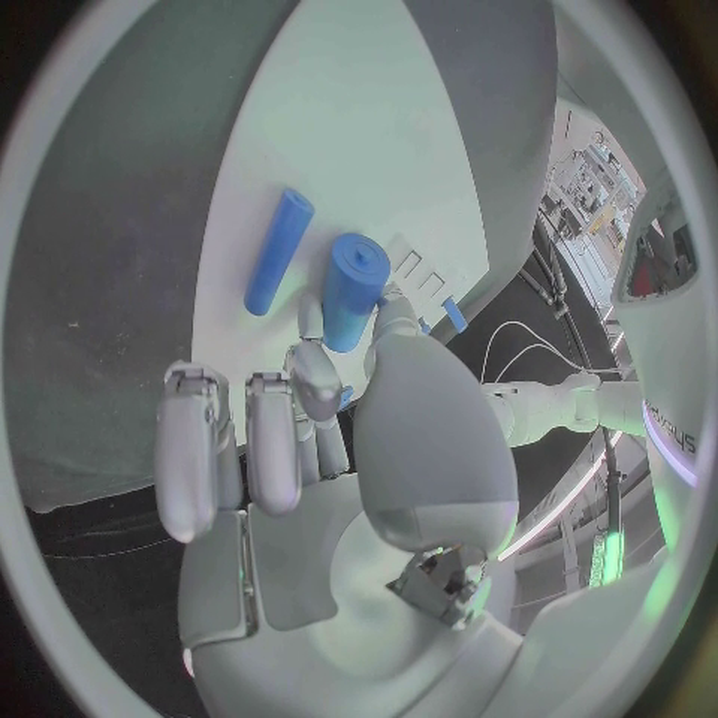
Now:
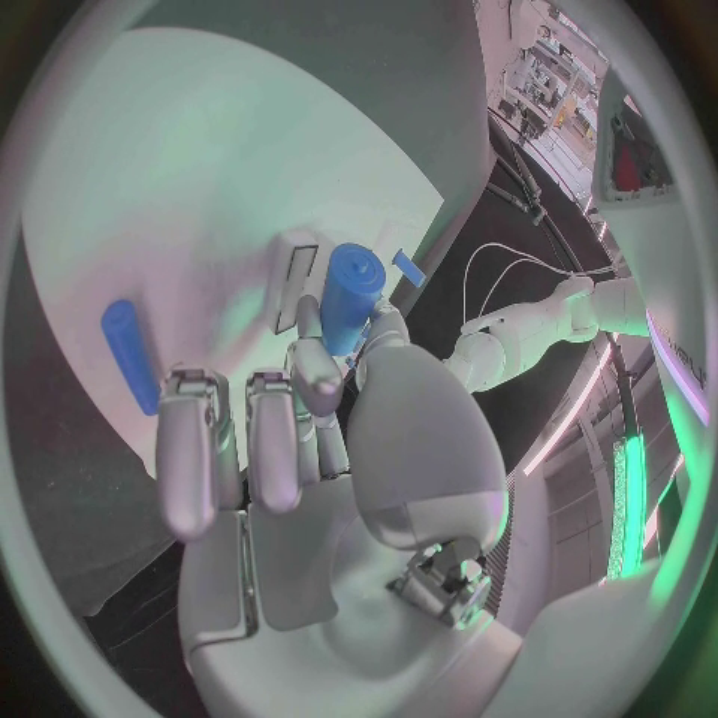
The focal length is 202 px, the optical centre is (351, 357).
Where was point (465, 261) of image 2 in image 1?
[491, 331]
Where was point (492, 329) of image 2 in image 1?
[506, 397]
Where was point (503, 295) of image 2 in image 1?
[518, 372]
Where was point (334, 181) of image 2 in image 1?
[441, 215]
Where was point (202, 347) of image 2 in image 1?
[311, 283]
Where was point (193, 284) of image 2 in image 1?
[342, 224]
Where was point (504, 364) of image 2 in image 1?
[512, 430]
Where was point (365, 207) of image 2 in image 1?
[447, 245]
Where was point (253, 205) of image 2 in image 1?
[400, 199]
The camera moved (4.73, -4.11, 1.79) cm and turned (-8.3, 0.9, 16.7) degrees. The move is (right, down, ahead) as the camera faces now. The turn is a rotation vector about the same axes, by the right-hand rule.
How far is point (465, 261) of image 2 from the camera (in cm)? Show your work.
Same point in image 1: (491, 331)
Lens distortion: too large to triangulate
Depth by eye ≈ 61.4 cm
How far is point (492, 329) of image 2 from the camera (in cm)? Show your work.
Same point in image 1: (506, 397)
Lens distortion: too large to triangulate
Depth by eye ≈ 32.3 cm
